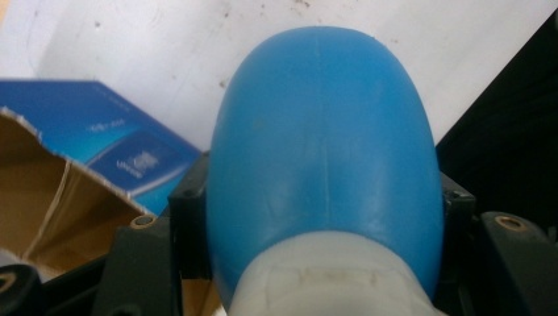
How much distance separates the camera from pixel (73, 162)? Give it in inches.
Close to 8.0 in.

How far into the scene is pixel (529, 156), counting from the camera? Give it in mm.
Depth: 389 mm.

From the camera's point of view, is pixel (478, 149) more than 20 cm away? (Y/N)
Y

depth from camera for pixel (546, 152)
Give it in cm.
The depth is 38.0 cm.

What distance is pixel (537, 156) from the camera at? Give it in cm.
About 38.4 cm.

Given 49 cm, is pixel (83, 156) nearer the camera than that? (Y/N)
Y

